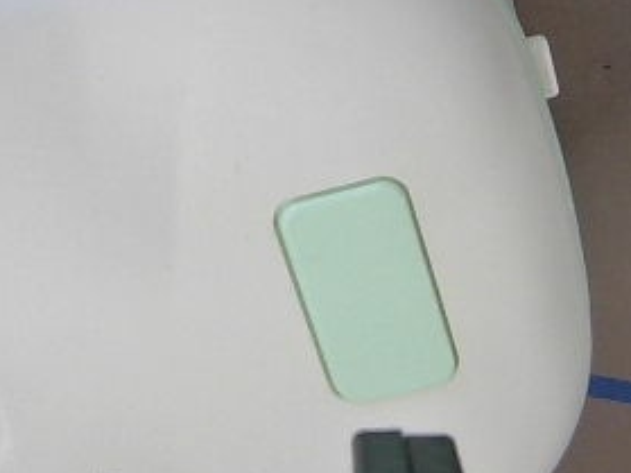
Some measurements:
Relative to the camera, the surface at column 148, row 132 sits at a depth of 18.7 centimetres.
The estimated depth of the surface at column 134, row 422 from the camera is 21.5 centimetres.
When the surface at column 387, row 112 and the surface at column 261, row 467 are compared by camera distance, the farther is the surface at column 261, row 467.
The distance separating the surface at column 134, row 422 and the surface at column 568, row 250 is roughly 9.3 centimetres.
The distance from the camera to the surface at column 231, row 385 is 20.9 centimetres.
